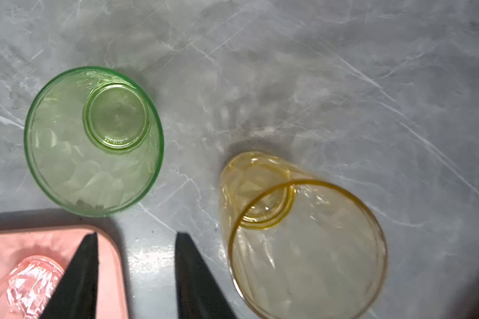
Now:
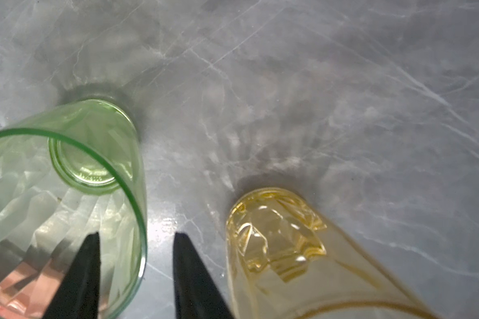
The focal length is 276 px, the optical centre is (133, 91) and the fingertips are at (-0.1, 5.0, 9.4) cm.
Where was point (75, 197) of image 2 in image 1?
[101, 157]
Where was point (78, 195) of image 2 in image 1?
[103, 155]
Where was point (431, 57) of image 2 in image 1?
[364, 52]
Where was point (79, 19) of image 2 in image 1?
[111, 20]
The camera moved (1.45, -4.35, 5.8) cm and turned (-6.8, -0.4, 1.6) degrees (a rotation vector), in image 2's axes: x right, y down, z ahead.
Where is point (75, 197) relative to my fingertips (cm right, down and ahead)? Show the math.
Same point in image 1: (101, 157)
Lens distortion: small
With the camera's turn undone = (101, 157) rotated by (6.8, 0.4, -1.6) degrees = (105, 124)
Shift in y = 124 − 197 = -73 px
Pixels from centre = 124 − 91 = 33 px
Depth = (focal length × move down − pixels from centre × move ahead) ÷ shift = (276 × (-4.35) − 33 × 5.8) ÷ (-73) = (-1200.6 − 191.4) ÷ (-73) = -1392 ÷ (-73) = 19.1 cm
Right of the camera ≈ -4.0 cm
Down from the camera ≈ 6.9 cm
From the fingertips = (right, down, depth) − fingertips = (-4.0, 6.9, 19.1) − (-0.1, 5.0, 9.4) = (-3.9, 1.9, 9.7) cm
Between the fingers? no
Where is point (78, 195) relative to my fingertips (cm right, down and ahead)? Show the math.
Same point in image 1: (103, 155)
Lens distortion: small
With the camera's turn undone = (103, 155) rotated by (6.8, 0.4, -1.6) degrees = (107, 122)
Shift in y = 122 − 195 = -73 px
Pixels from centre = 122 − 91 = 31 px
Depth = (focal length × move down − pixels from centre × move ahead) ÷ shift = (276 × (-4.35) − 31 × 5.8) ÷ (-73) = (-1200.6 − 179.8) ÷ (-73) = -1380.4 ÷ (-73) = 18.9 cm
Right of the camera ≈ -3.8 cm
Down from the camera ≈ 6.7 cm
From the fingertips = (right, down, depth) − fingertips = (-3.8, 6.7, 18.9) − (-0.1, 5.0, 9.4) = (-3.7, 1.7, 9.5) cm
Between the fingers? no
